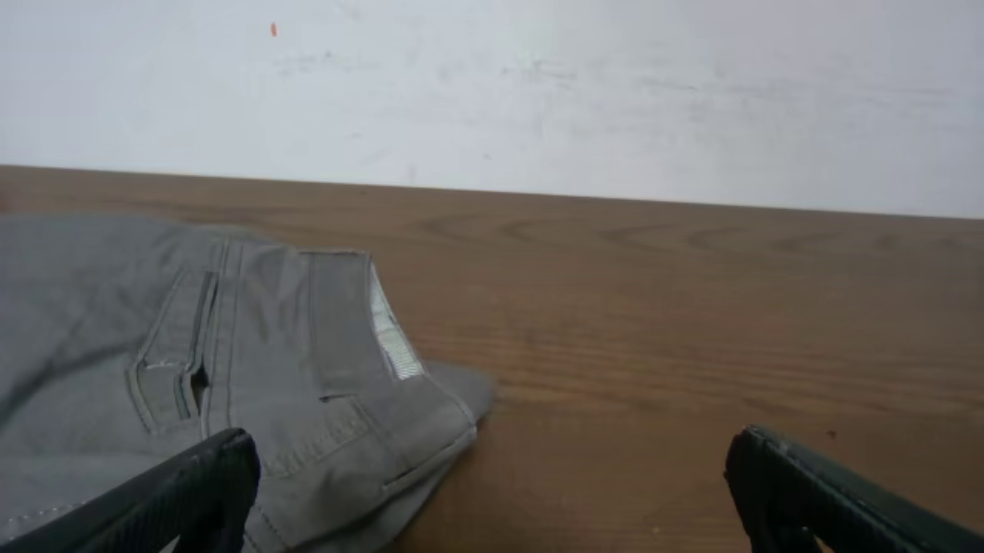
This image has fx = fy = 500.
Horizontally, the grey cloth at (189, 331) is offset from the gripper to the left.
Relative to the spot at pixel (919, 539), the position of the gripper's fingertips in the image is higher.
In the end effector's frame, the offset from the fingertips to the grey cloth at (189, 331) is 6.7 inches left, 3.0 inches down and 6.4 inches forward.
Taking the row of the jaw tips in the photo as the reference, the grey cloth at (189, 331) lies above it.
